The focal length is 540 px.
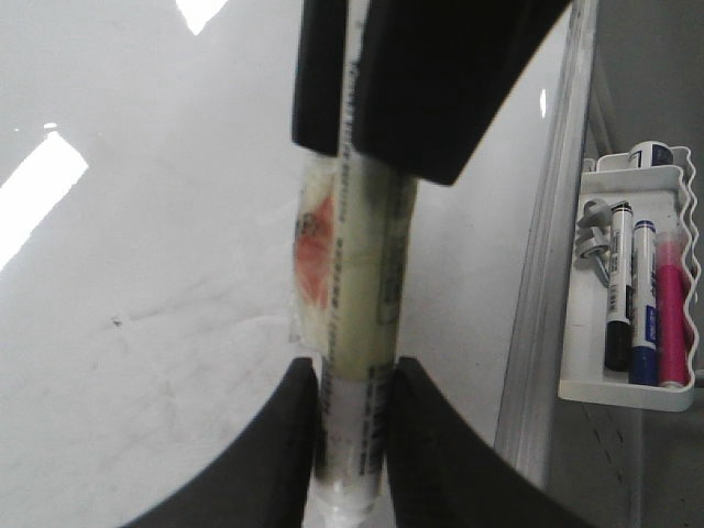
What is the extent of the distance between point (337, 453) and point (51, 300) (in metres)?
0.12

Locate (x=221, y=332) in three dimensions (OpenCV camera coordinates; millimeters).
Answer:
(-45, 31, 185)

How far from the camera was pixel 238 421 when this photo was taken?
173mm

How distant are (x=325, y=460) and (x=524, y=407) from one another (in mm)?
127

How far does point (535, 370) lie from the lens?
0.21 metres

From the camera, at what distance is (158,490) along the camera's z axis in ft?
0.51

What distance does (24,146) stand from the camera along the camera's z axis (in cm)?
19.6

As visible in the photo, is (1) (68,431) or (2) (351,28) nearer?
(2) (351,28)

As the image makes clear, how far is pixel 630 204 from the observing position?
1.541ft

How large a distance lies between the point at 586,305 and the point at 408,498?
15.13 inches

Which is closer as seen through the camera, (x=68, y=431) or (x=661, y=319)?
(x=68, y=431)

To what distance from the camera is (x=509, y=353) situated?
0.717ft

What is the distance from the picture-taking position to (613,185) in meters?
0.49

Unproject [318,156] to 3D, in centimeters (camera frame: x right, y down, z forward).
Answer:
(-0.7, -1.7, 10.7)

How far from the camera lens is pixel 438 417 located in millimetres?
87

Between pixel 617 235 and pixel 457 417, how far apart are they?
40.1cm

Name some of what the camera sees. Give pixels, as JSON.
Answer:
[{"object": "white tray", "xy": [572, 380]}]

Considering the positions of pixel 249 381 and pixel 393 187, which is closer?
pixel 393 187
